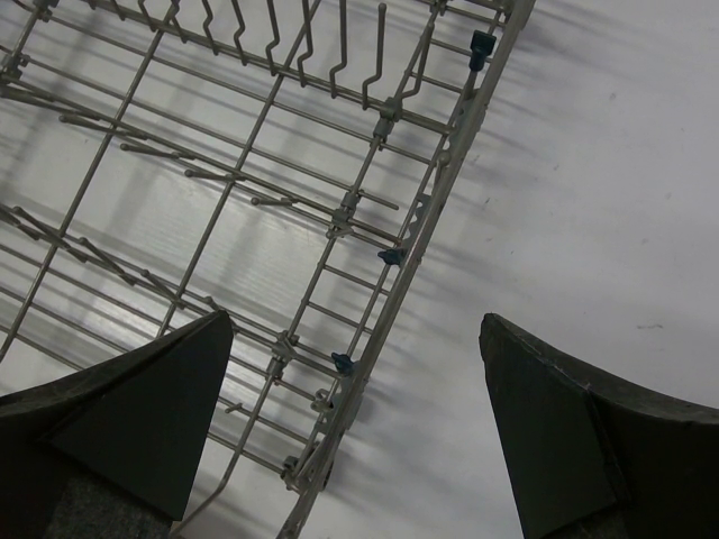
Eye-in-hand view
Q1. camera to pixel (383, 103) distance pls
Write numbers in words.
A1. three hundred twenty-seven millimetres

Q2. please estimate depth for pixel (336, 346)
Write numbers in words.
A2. three hundred thirty-eight millimetres

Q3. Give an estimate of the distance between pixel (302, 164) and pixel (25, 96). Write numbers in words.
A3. two hundred forty-two millimetres

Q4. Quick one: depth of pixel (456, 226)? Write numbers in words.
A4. three hundred forty-five millimetres

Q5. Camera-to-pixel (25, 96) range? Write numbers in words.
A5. three hundred sixty-seven millimetres

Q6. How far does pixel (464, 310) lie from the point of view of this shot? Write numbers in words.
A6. three hundred thirty-seven millimetres

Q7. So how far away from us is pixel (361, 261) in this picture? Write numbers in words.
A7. three hundred forty-five millimetres

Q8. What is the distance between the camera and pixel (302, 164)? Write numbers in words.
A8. three hundred sixty millimetres

